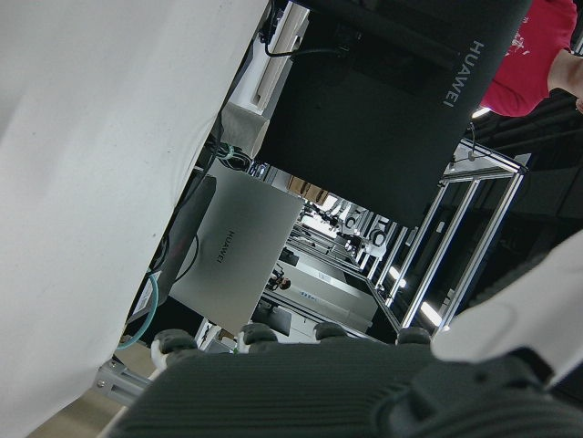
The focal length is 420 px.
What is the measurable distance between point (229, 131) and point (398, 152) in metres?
0.31

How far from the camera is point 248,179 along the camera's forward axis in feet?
2.81

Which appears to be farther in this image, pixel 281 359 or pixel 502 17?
pixel 502 17

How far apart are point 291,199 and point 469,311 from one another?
2.454ft

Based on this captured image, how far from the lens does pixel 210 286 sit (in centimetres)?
89.7

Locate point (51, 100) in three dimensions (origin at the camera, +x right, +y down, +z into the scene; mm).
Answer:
(-134, -67, 233)

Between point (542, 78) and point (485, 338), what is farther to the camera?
point (542, 78)

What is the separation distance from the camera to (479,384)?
0.07 m

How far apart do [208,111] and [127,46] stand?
0.21 m

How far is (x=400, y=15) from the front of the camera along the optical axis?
26.70 inches

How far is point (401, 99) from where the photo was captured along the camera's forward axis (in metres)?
0.70

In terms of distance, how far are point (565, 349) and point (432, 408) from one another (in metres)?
0.03

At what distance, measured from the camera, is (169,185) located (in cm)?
47.7

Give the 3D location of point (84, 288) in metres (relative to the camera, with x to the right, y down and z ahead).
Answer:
(-0.189, 0.060, 0.383)

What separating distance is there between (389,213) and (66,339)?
0.54 metres

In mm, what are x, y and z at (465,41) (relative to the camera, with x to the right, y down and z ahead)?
(273, -286, 669)

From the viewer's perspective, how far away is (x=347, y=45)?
699 millimetres

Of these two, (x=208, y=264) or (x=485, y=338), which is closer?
(x=485, y=338)

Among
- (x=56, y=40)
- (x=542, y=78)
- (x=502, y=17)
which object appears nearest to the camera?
(x=56, y=40)

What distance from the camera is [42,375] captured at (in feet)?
1.25

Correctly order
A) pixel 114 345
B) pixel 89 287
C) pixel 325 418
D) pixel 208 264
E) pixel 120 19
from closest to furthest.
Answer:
1. pixel 325 418
2. pixel 120 19
3. pixel 89 287
4. pixel 114 345
5. pixel 208 264

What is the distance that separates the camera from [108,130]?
0.30 metres

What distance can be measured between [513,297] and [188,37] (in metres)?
0.35
